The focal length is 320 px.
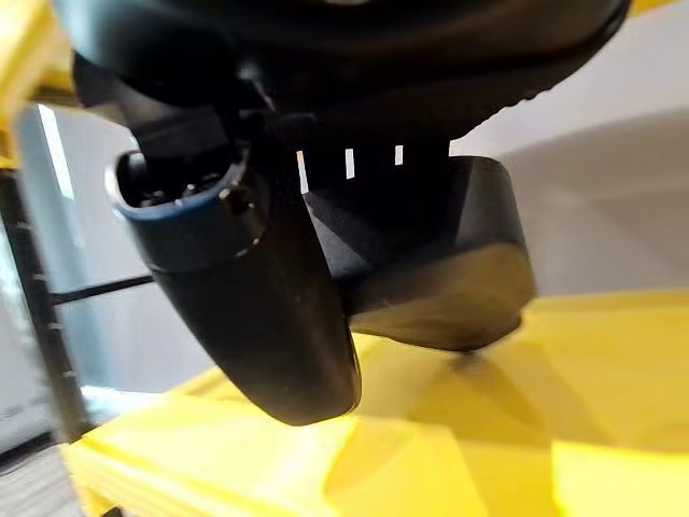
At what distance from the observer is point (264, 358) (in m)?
0.083

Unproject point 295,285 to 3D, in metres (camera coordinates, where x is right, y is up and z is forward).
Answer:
(-0.011, -0.004, 0.072)

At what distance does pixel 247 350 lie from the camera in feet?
0.260

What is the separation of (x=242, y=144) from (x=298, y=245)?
2.1 centimetres

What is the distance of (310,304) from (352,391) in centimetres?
4.0

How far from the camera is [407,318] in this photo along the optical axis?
0.375ft

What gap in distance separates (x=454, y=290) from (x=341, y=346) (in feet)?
0.130

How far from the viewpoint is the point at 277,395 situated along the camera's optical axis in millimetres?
89

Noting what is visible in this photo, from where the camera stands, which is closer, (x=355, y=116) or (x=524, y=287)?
(x=355, y=116)

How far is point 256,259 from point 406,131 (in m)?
0.038

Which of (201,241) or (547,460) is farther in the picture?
(547,460)

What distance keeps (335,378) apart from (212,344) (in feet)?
0.125

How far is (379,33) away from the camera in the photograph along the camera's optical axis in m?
0.050

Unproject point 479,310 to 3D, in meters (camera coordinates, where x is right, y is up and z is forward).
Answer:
(0.055, -0.017, 0.131)

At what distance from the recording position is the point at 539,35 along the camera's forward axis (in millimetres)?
54

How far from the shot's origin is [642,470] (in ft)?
0.391

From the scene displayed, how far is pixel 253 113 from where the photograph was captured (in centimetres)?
6.4

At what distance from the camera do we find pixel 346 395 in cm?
10.0

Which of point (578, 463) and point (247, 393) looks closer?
point (247, 393)

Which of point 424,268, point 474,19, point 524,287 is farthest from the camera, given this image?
point 524,287

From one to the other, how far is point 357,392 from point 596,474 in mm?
100

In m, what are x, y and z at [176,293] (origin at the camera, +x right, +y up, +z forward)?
(-0.031, -0.005, 0.061)

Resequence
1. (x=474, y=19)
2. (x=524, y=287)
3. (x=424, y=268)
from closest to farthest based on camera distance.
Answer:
(x=474, y=19), (x=424, y=268), (x=524, y=287)
